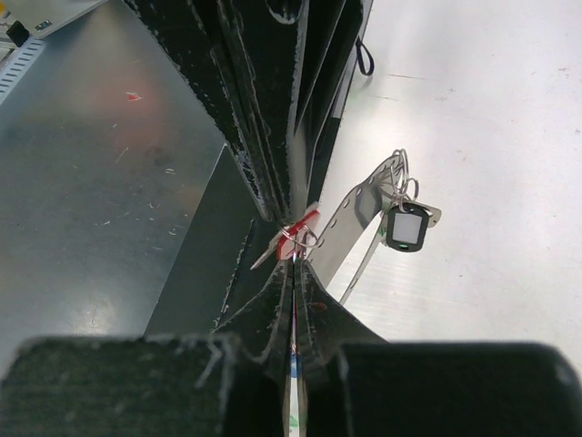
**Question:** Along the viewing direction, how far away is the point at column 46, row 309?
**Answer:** Close to 39.1 centimeters.

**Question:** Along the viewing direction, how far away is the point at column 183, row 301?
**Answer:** Close to 38.1 centimeters.

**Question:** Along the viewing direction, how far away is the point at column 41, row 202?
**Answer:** Close to 45.3 centimeters.

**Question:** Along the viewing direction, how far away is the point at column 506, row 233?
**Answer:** Close to 38.2 centimeters.

